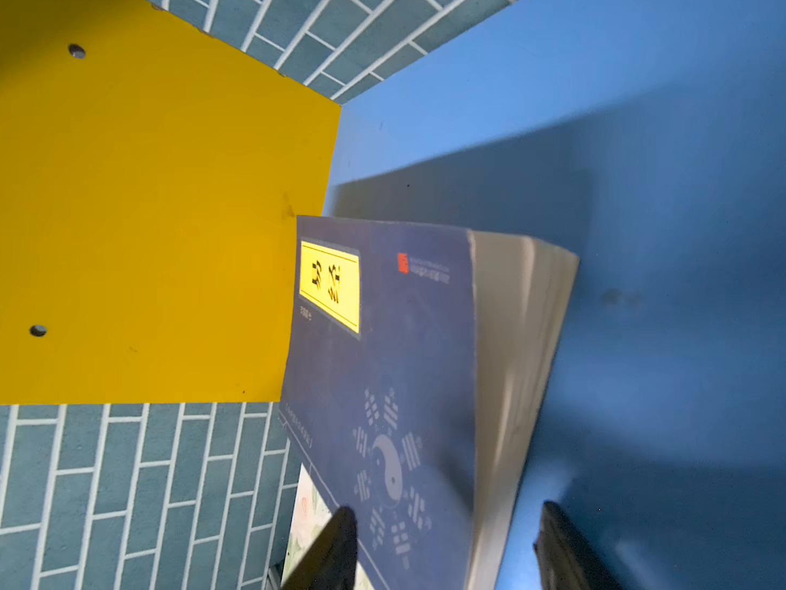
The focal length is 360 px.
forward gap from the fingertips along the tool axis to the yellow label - 11.2 centimetres.
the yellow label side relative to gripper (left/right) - Left.
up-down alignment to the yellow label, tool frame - Up 2.5 centimetres.
